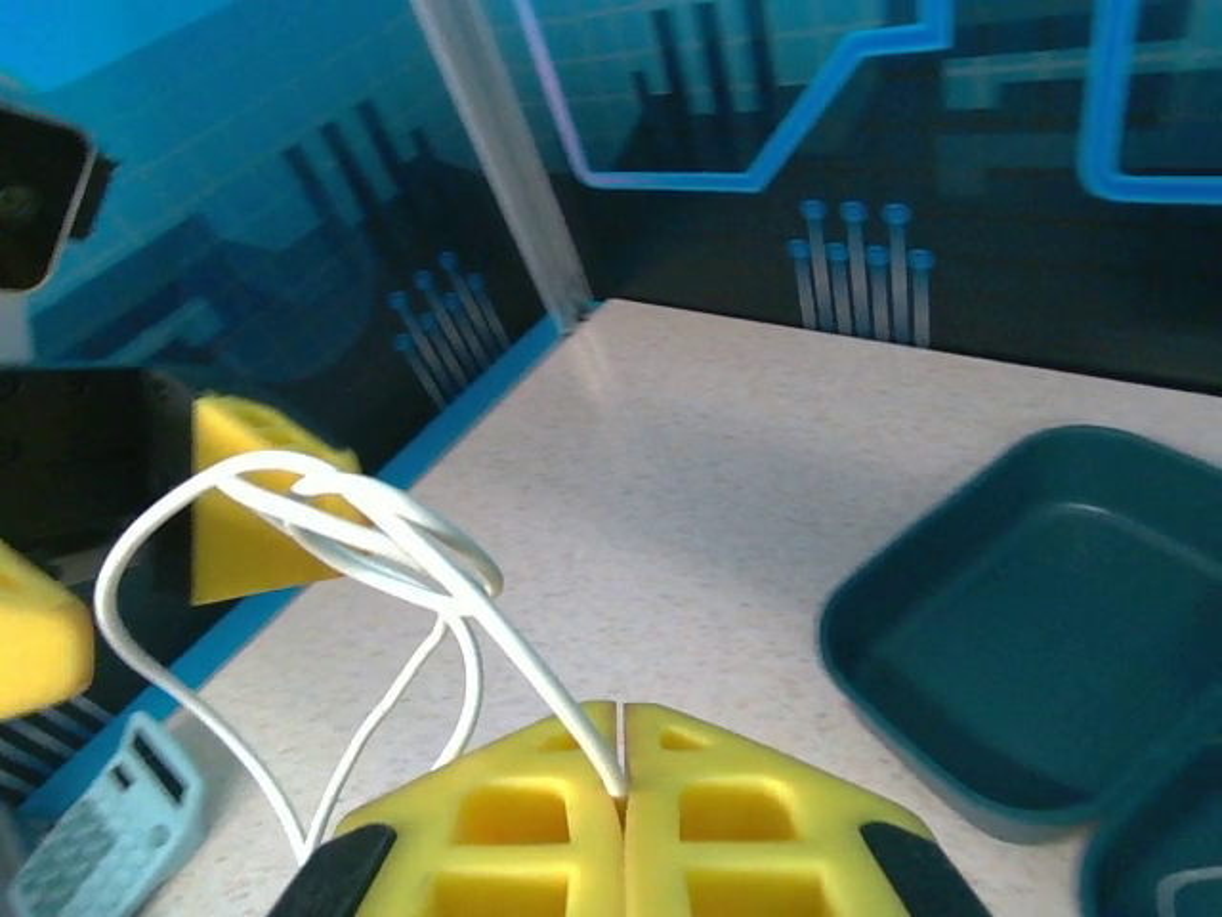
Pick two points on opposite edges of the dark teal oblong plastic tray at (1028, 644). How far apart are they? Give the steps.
True span ≈ 17.7 cm
Edges: (961, 490), (1171, 760)
Span in the image = √((1171 − 961)² + (760 − 490)²) = 342 px
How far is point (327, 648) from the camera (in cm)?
62.1
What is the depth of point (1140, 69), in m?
0.436
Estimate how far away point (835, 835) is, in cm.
6.1
